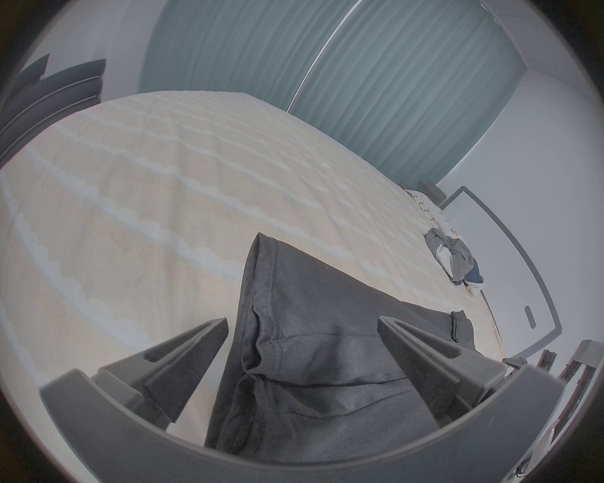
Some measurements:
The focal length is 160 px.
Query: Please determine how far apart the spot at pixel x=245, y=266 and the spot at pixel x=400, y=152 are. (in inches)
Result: 69.5 inches
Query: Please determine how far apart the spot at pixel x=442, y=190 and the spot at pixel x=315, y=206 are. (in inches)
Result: 76.9 inches
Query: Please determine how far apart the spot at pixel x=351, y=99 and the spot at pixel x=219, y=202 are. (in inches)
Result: 59.0 inches
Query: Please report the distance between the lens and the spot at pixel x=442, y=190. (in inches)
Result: 54.6 inches
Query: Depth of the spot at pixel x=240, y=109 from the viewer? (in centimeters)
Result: 46.8 centimeters
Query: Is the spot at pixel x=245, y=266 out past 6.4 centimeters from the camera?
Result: Yes
